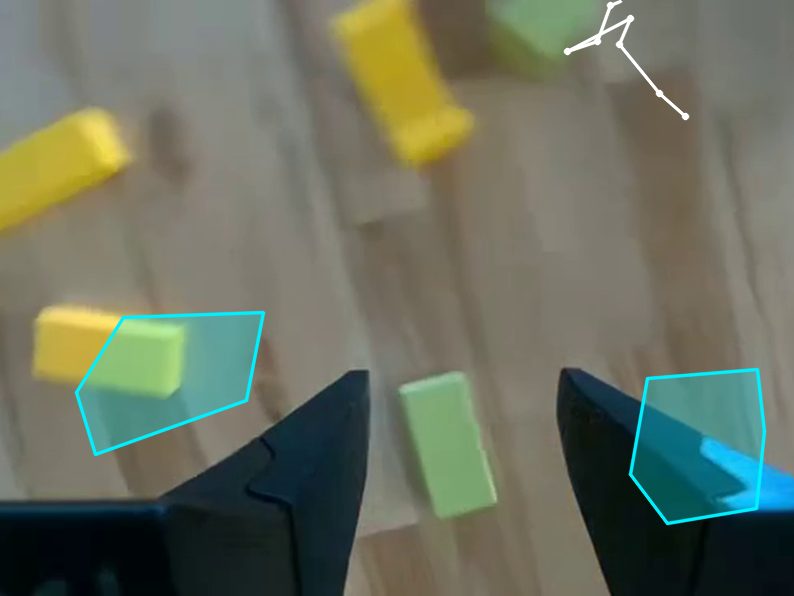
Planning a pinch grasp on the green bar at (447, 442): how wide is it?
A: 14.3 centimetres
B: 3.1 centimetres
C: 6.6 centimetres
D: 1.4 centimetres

B

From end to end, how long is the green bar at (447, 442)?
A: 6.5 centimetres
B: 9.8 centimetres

A

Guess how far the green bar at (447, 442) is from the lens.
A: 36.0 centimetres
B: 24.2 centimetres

B

